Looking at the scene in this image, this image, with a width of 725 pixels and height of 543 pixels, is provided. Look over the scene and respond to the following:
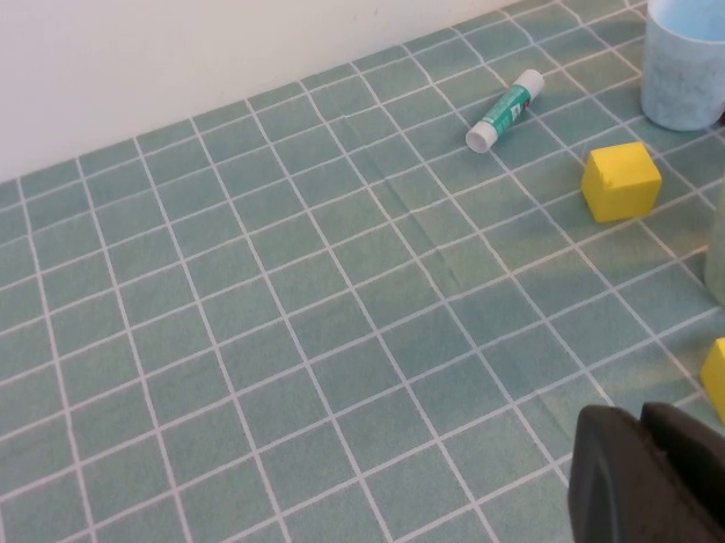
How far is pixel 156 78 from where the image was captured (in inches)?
21.88

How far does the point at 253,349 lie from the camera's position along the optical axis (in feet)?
1.45

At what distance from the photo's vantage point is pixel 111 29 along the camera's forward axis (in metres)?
0.51

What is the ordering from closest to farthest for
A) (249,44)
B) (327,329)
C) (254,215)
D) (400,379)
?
(400,379)
(327,329)
(254,215)
(249,44)

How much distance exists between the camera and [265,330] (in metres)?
0.45

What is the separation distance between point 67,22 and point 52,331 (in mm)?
215

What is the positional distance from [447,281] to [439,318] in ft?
0.10

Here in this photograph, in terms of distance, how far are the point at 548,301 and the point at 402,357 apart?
0.10m

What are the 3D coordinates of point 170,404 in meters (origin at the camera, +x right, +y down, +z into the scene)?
(-0.115, 0.080, 0.425)

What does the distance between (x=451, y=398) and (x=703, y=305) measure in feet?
0.53

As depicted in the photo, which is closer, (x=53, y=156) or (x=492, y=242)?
(x=492, y=242)

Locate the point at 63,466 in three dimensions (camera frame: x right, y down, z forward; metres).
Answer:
(-0.173, 0.112, 0.408)

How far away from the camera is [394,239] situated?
484 millimetres

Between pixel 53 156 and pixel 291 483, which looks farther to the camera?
pixel 53 156

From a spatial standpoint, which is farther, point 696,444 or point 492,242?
point 492,242

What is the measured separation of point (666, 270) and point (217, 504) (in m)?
0.30

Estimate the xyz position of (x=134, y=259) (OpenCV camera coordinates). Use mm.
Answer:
(-161, -8, 501)

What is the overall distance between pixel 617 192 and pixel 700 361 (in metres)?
0.12

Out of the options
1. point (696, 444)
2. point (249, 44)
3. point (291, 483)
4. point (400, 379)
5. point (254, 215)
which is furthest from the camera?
point (249, 44)

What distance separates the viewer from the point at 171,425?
0.42 m

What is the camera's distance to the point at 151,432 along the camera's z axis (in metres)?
0.41

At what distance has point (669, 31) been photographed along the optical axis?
1.508 ft

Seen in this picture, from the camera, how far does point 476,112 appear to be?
55.3cm
